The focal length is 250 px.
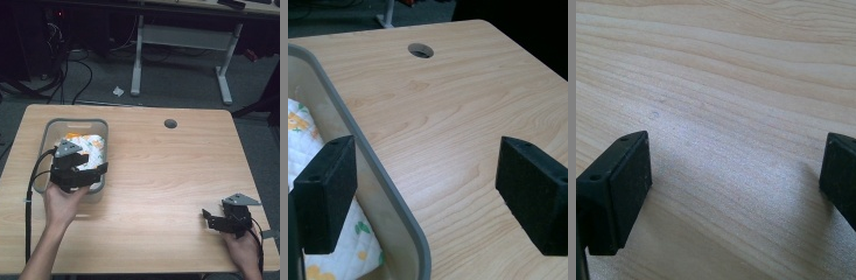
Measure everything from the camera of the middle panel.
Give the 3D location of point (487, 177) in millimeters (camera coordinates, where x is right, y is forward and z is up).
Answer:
(71, 320, -47)

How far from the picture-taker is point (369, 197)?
0.685ft

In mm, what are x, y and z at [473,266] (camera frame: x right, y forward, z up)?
(42, 247, -121)

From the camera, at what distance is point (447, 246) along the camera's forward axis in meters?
0.252

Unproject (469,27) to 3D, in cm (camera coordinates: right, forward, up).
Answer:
(9.1, 58.1, 25.4)

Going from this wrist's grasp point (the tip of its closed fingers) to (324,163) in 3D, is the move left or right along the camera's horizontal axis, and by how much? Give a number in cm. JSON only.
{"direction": "left", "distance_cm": 3.1}

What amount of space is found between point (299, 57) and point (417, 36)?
11.64 inches

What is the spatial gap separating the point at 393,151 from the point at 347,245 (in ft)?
0.441

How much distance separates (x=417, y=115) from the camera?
35.8cm

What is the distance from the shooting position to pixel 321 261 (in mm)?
182

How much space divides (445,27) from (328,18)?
1423 mm

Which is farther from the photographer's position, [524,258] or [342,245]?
[524,258]

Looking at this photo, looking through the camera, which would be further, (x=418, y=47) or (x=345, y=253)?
(x=418, y=47)

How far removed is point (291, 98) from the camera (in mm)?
276

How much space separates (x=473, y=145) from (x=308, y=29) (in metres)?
1.567

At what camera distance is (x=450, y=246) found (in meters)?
0.253

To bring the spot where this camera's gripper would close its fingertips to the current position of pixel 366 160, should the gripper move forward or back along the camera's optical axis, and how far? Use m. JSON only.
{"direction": "forward", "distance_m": 0.080}

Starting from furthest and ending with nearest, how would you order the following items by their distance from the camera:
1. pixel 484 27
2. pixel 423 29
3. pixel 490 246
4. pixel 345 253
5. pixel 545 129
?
pixel 484 27 > pixel 423 29 > pixel 545 129 > pixel 490 246 > pixel 345 253

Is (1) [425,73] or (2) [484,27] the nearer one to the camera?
(1) [425,73]

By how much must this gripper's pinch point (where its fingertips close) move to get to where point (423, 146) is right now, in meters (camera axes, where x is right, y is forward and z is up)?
(-0.005, 0.211, -0.001)

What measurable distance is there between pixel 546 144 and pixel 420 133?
19.2 cm

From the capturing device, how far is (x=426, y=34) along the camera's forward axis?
51.3 cm

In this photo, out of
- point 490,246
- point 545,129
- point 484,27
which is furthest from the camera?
point 484,27

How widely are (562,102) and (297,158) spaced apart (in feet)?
1.475

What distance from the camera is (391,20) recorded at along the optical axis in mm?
1722

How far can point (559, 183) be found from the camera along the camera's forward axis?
72 millimetres

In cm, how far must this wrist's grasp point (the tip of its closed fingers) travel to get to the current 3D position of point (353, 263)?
12.8
